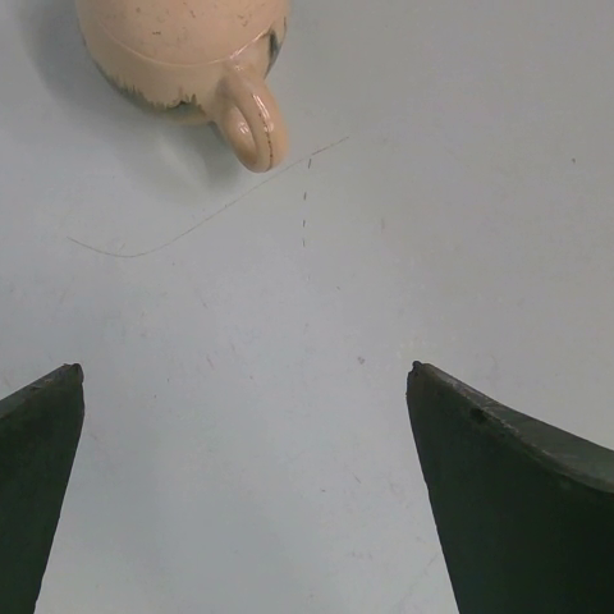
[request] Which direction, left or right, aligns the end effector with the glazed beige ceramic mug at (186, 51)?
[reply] Left.
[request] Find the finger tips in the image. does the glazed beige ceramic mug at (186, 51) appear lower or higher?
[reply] Higher.
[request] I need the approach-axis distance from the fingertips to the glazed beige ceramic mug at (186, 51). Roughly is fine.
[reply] 15 cm.
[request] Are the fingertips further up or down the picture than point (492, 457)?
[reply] Up.
